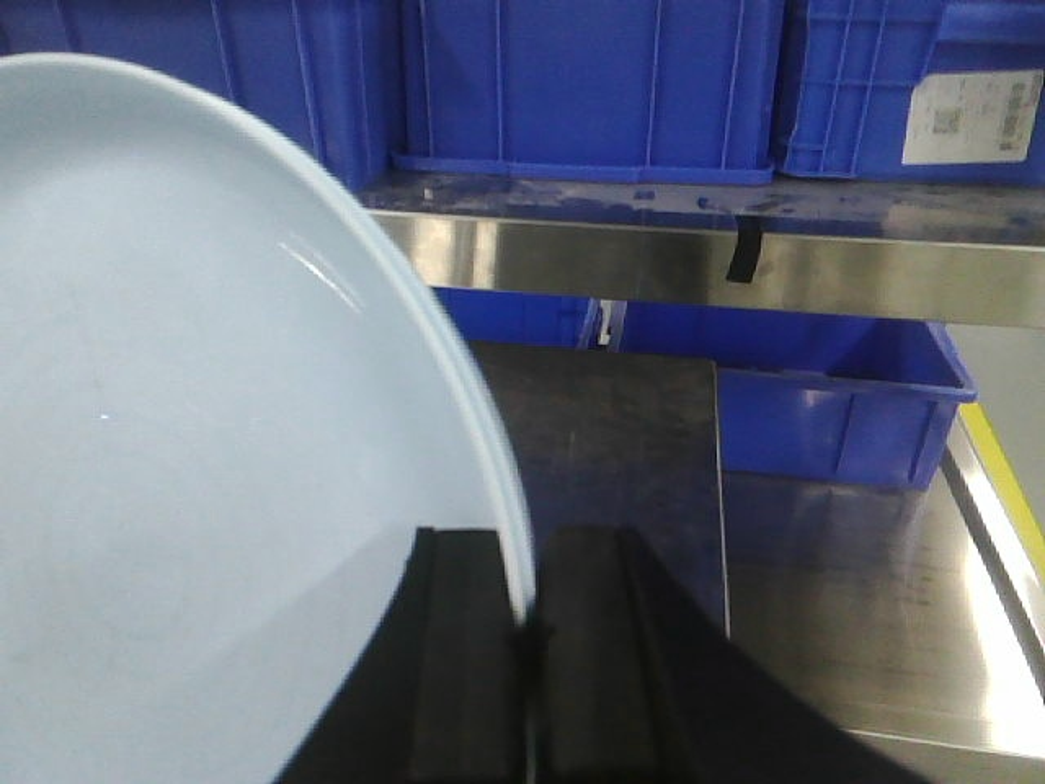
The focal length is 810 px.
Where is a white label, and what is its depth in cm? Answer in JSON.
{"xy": [970, 120], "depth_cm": 68.6}
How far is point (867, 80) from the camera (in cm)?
68.2
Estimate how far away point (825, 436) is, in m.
1.119
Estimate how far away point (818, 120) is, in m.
0.704
